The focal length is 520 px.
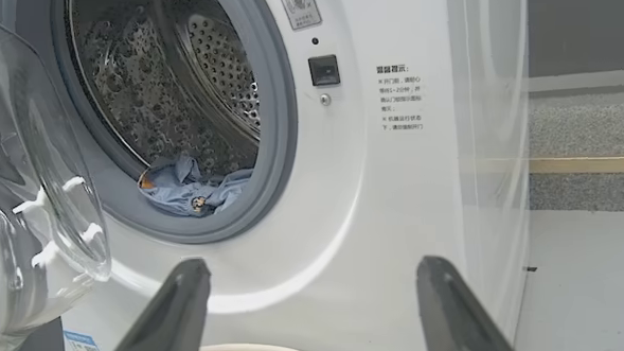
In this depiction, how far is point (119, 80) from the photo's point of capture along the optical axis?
2.217 ft

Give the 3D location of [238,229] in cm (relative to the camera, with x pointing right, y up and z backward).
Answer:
(-7.4, -5.4, -52.3)

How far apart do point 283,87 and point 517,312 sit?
20.39 inches

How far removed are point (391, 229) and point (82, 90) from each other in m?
0.407

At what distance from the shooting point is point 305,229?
483 millimetres

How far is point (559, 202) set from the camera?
0.988 meters

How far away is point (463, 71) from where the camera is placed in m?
0.372

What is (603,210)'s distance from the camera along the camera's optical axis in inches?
38.21

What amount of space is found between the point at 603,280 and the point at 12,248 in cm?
82.1

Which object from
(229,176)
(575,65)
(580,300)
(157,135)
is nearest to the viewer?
(229,176)

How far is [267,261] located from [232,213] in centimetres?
6.1

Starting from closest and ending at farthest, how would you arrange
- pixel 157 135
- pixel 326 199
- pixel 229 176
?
pixel 326 199
pixel 229 176
pixel 157 135

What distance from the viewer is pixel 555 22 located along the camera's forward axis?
114.5 cm

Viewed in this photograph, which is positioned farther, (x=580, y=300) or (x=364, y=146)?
(x=580, y=300)

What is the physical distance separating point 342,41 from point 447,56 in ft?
0.260

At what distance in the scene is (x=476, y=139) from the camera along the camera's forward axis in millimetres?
418

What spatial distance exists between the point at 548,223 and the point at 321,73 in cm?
73.0

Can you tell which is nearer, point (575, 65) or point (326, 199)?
point (326, 199)

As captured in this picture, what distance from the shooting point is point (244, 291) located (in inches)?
22.07

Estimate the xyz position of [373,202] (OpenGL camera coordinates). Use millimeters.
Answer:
(48, -21, -414)

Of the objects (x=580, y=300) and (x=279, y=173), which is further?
(x=580, y=300)

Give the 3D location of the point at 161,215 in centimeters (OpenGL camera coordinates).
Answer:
(-16.7, -4.5, -58.0)

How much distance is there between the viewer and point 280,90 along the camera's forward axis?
1.376 ft
